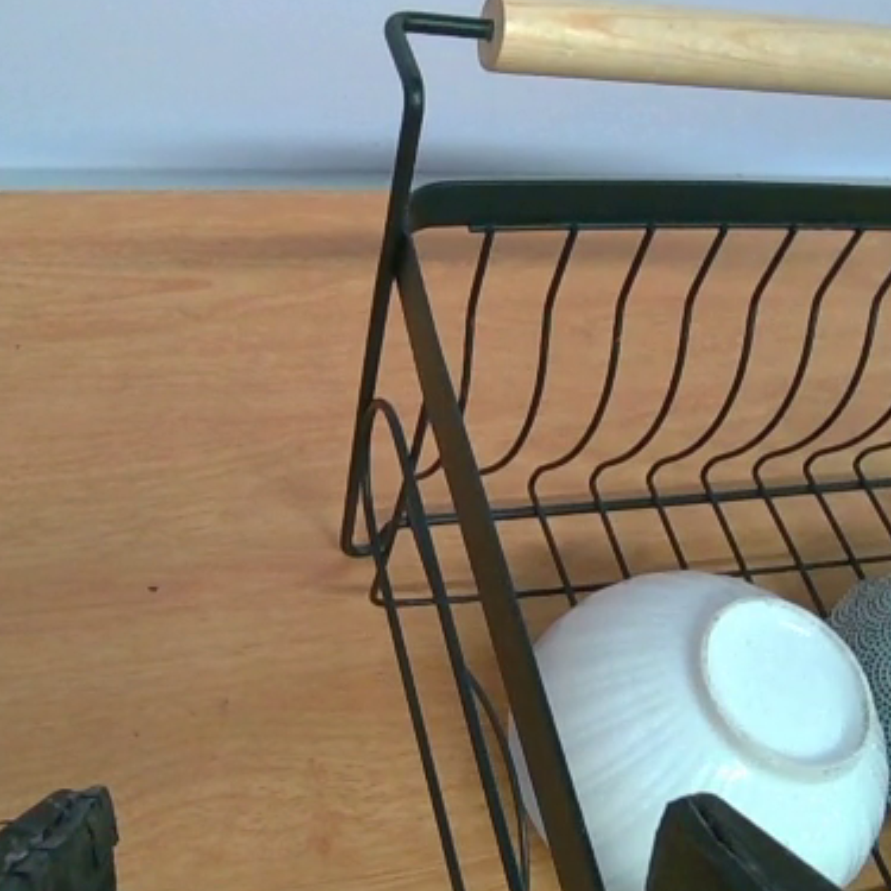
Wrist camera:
Relative to the gripper, is the dish rack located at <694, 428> on the left? -> no
Estimate how far from the lens the white bowl located at <687, 683> is. -> 10.2 inches
side-to-side offset of the white bowl located at <687, 683> from fingertips -> right: 3.3 inches
Quick one: depth of the dish rack? -> 17.3 inches
